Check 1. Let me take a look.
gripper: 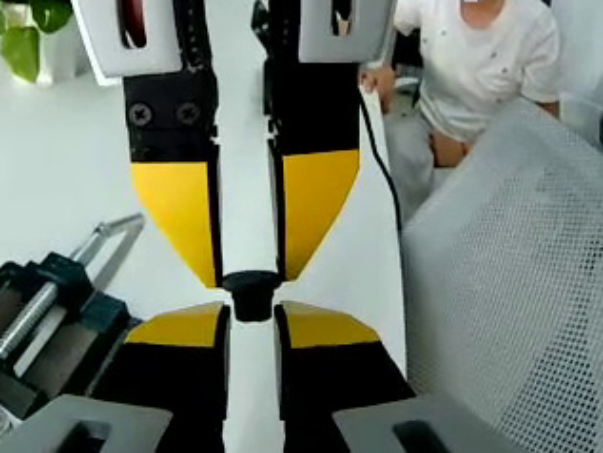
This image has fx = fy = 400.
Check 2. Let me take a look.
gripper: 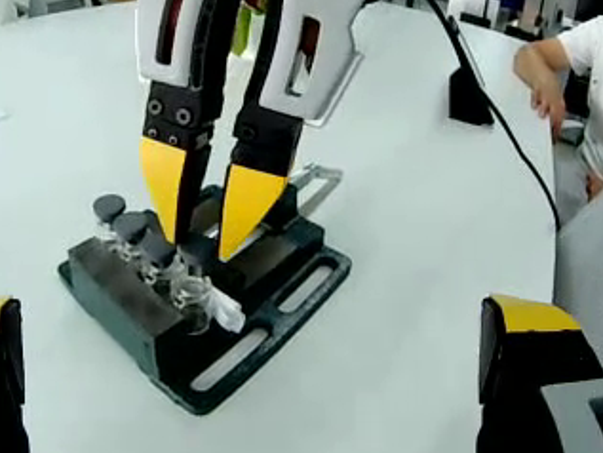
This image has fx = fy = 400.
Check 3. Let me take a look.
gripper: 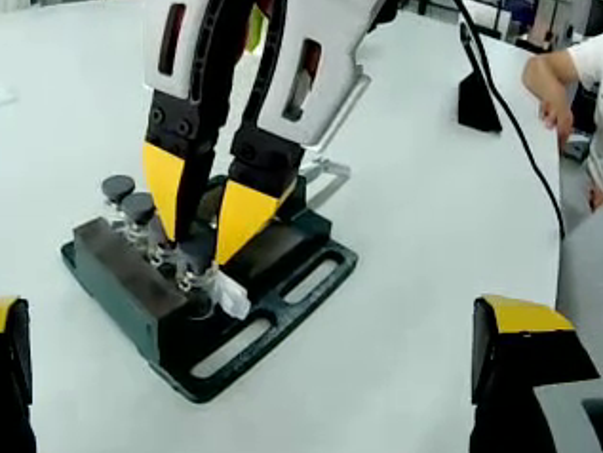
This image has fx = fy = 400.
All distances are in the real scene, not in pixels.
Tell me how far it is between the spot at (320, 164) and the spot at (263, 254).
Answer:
about 10.5 centimeters
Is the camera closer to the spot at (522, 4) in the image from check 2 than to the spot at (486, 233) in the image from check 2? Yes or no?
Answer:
no
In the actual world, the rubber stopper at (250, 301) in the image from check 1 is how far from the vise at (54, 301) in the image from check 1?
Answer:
about 16.1 centimeters
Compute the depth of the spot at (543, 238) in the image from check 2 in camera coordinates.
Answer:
about 34.3 centimeters
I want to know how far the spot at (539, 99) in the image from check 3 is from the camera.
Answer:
about 76.5 centimeters
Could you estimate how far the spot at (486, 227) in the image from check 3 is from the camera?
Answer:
about 34.9 centimeters
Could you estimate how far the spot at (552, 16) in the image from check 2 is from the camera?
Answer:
about 398.4 centimeters
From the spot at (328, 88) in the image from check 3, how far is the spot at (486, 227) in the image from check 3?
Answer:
about 28.6 centimeters
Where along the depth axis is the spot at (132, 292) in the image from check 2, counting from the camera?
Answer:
about 18.7 centimeters
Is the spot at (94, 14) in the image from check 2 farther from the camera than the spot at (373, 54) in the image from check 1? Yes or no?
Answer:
yes
